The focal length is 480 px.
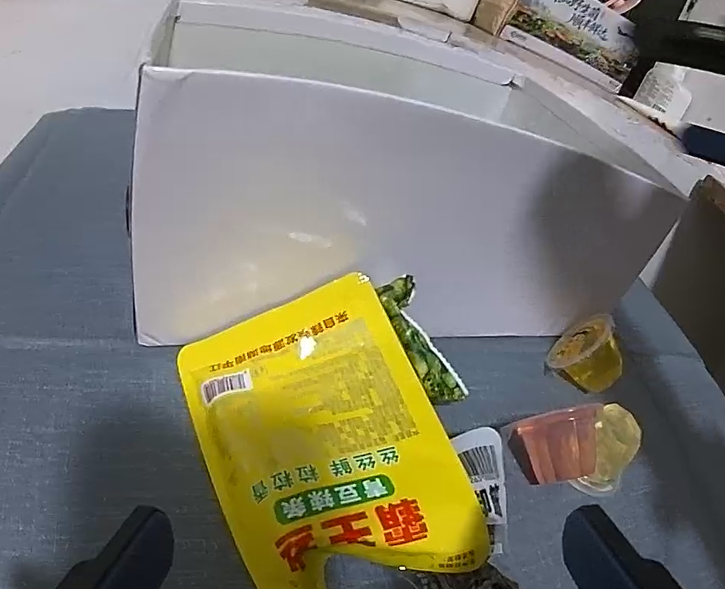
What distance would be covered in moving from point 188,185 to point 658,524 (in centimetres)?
27.0

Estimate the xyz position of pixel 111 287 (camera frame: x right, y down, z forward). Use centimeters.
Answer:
(-12.3, -0.7, 21.1)

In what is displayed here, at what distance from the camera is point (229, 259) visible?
176mm

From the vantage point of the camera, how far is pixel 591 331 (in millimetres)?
252

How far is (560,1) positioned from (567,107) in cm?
53.0

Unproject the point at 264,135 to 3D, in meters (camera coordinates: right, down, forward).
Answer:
(-0.031, -0.052, 0.146)

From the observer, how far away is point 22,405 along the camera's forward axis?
0.490 ft

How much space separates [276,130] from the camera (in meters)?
0.15

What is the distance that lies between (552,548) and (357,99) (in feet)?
0.63

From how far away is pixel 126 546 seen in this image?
77mm

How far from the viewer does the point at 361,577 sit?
0.14m

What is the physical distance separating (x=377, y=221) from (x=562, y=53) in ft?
2.53

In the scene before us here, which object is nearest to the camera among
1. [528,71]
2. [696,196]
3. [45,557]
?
[45,557]

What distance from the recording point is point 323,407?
16.7 cm

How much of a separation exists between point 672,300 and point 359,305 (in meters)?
0.82

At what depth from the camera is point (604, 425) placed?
0.20 meters

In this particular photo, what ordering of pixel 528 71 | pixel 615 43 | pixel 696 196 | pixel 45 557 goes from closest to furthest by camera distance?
1. pixel 45 557
2. pixel 528 71
3. pixel 696 196
4. pixel 615 43

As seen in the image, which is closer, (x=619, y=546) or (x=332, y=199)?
(x=619, y=546)

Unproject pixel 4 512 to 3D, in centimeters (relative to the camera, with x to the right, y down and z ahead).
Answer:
(-12.6, 6.9, 11.6)

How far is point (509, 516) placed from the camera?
0.18 m

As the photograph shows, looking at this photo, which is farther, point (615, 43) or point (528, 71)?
point (615, 43)

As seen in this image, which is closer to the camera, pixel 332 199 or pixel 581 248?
pixel 332 199

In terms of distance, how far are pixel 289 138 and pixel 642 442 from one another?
0.824 feet
